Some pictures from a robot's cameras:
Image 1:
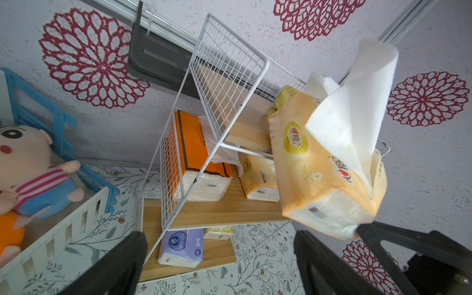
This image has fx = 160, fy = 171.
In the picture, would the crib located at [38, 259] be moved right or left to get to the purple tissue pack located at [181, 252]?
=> Right
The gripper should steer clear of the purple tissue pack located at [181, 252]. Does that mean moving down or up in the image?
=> Up
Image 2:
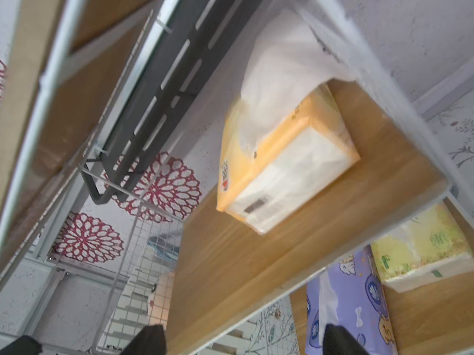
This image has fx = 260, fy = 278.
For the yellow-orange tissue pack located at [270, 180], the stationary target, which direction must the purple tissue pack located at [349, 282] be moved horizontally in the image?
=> Left
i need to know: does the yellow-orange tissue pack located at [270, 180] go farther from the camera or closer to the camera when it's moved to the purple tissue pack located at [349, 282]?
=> Farther
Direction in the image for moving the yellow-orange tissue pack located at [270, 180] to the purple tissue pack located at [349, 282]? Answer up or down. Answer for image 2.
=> Down
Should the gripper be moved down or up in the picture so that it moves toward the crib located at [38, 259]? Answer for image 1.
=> Down
